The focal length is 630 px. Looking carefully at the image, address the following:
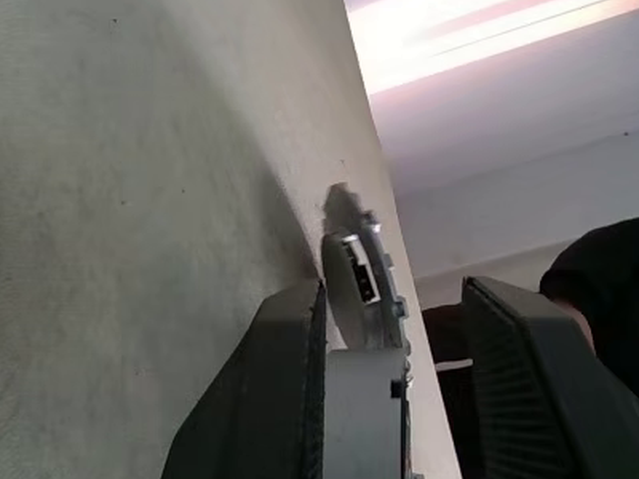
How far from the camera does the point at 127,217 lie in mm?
147

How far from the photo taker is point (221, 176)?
0.685ft

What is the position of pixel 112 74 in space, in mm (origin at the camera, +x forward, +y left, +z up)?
(159, 52, 42)

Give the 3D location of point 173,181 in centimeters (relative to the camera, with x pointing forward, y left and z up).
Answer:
(17.5, 4.0, 1.6)

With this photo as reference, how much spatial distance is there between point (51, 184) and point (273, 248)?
0.396 ft

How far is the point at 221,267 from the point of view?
0.618ft

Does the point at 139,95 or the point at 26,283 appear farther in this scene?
the point at 139,95

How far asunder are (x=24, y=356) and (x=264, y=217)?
137mm

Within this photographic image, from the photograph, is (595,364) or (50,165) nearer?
(595,364)

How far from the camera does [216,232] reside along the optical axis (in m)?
0.193

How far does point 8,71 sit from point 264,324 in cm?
7.6

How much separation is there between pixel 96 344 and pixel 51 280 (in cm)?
1.6

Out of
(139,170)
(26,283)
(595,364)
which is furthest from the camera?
(139,170)

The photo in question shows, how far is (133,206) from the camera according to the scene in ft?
0.494

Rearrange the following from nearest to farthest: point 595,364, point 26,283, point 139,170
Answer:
point 595,364 < point 26,283 < point 139,170

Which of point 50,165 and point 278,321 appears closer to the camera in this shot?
point 278,321

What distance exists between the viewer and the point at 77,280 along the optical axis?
12.4cm

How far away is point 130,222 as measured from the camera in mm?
147

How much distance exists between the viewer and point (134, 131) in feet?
0.531

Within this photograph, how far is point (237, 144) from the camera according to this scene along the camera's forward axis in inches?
9.18

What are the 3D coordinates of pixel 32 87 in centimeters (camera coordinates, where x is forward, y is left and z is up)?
(12.7, 5.7, 3.1)

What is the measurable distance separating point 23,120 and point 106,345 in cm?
4.7

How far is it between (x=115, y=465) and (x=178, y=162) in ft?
0.288
